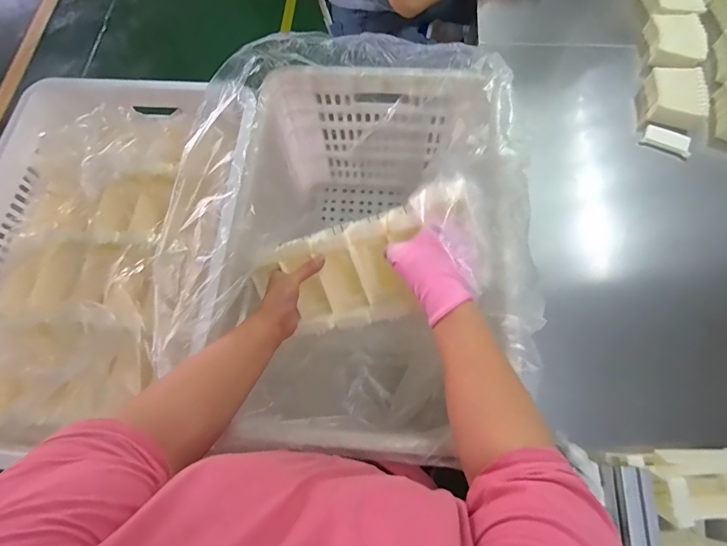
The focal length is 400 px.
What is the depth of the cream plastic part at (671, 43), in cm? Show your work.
Opposite edges: (642, 35), (707, 35)
Physical size ≈ 12.0 cm
Size in pixels = 707 − 642 = 65 px
Depth = focal length × physical size / size in pixels = 400 × 12.0 / 65 = 73.8 cm
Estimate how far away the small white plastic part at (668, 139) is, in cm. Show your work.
Opposite edges: (642, 136), (690, 153)
Physical size ≈ 8.7 cm
Size in pixels = √((690 − 642)² + (153 − 136)²) = 51 px
Depth = focal length × physical size / size in pixels = 400 × 8.7 / 51 = 68.2 cm
